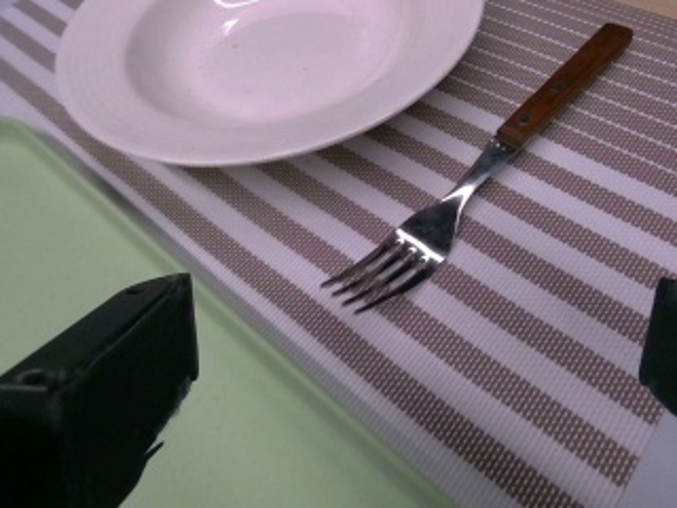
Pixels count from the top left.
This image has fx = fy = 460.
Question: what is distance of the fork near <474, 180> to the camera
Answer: Looks like 19.6 centimeters.

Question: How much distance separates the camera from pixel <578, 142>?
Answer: About 20.1 centimeters from the camera.

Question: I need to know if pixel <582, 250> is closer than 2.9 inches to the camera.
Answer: Nope.

